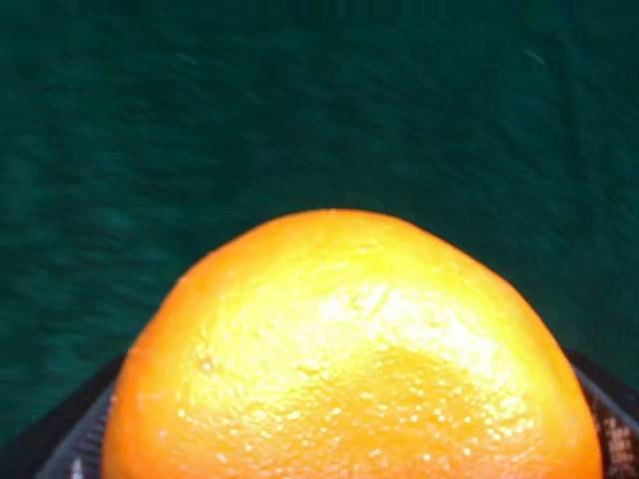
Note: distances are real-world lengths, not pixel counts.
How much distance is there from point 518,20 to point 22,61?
198mm

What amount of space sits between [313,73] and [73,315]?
0.132 meters

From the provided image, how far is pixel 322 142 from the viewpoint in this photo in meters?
0.245

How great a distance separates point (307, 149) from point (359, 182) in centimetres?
2.5

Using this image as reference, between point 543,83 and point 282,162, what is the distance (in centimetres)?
11.7

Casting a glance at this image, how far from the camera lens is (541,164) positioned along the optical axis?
0.260 m

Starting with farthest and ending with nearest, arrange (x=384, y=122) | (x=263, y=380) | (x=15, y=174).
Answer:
(x=384, y=122)
(x=15, y=174)
(x=263, y=380)

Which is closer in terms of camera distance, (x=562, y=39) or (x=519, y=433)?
(x=519, y=433)

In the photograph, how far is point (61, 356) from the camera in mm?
230

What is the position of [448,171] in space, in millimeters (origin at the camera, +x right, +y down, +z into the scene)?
(53, -29, 254)

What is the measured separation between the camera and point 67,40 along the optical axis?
22.9cm

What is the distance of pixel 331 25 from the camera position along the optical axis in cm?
24.6

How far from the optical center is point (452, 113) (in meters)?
0.254

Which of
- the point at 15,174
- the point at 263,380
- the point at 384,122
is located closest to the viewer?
the point at 263,380

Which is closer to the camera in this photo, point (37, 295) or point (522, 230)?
point (37, 295)

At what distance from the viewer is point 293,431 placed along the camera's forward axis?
0.241 feet

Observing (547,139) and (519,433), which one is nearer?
(519,433)

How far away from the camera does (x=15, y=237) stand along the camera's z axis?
8.95 inches

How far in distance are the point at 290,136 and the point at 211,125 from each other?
31 mm

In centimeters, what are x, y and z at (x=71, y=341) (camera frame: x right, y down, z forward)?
(-9.4, 3.8, 23.0)

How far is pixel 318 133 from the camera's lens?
24.5cm

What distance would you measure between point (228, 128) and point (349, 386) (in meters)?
0.180

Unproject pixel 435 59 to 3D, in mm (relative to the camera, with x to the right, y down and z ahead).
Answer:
(47, -75, 253)
